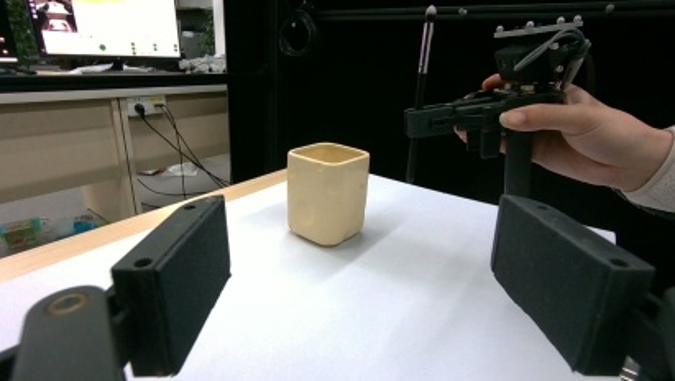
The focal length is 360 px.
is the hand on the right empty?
no, it's holding a device

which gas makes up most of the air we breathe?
nitrogen

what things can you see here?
there's a pale yellow cup on a white-topped table, a hand with a black gripper holding a thin brush, black jaws at the sides, and a desk with a lit screen and some cables behind.

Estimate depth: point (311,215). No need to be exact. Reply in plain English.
435 millimetres or so.

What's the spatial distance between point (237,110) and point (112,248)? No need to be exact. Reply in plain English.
Estimated: 1171 millimetres.

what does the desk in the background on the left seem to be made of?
it looks like wood or a wood-like board.

